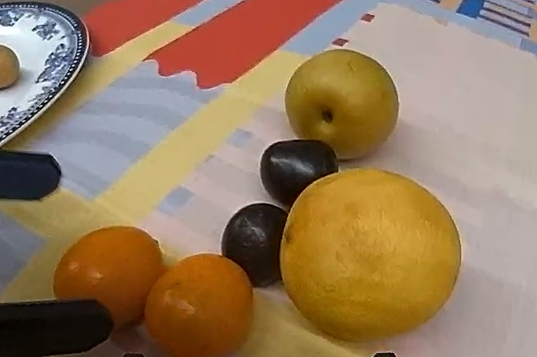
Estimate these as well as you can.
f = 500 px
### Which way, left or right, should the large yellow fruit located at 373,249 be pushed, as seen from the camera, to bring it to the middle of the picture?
left

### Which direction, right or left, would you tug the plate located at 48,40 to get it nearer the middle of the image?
right

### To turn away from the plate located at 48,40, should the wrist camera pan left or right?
right

